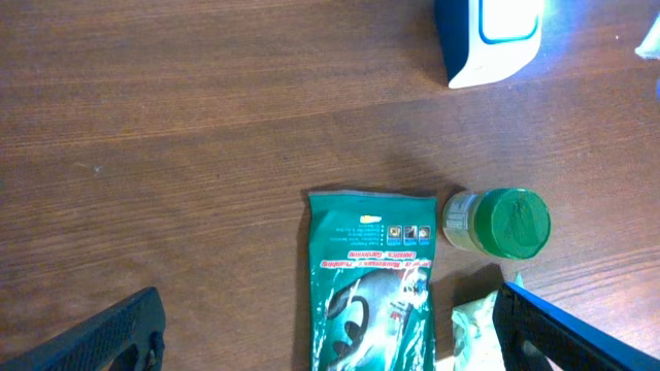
1. will need to grip the green-lidded jar, how wide is it
Report lengths in cm. Format: JSON
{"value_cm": 6.0}
2. The packet at (372,228) — depth (cm)? Format: JSON
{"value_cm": 34.0}
3. Find the distance between the green-lidded jar and the camera. Report lengths in cm. Format: JSON
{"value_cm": 30.0}
